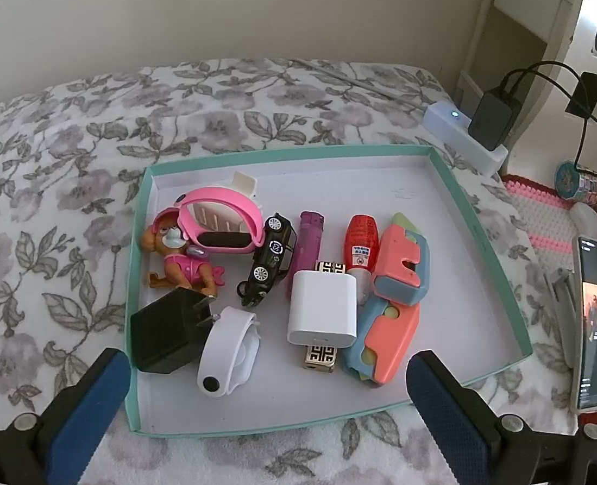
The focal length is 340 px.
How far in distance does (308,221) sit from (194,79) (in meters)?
0.317

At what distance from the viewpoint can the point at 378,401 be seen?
208mm

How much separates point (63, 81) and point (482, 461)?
734 mm

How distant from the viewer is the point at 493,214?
323 millimetres

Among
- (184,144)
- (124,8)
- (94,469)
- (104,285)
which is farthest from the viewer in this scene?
(124,8)

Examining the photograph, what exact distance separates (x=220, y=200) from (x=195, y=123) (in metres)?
0.193

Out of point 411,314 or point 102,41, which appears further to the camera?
point 102,41

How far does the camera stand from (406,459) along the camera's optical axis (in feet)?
0.609

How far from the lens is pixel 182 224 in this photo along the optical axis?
23.0 centimetres

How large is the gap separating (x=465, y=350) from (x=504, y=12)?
545 millimetres

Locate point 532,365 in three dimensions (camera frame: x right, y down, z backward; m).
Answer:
(0.209, 0.104, -0.227)

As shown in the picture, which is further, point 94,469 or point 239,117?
point 239,117

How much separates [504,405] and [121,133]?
487mm

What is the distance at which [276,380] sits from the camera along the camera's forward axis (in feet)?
0.699

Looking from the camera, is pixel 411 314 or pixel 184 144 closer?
pixel 411 314

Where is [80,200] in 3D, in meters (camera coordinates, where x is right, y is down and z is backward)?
(-0.226, -0.046, -0.295)

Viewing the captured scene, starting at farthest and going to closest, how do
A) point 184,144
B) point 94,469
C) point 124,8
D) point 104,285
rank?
point 124,8, point 184,144, point 104,285, point 94,469

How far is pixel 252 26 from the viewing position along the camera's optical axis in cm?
46.7

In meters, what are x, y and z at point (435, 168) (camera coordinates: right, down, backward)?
(0.145, -0.078, -0.327)

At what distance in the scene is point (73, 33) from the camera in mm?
408

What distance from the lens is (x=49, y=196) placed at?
0.296m

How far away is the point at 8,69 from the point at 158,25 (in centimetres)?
34.4

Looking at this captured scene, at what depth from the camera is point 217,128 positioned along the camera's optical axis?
0.357 meters
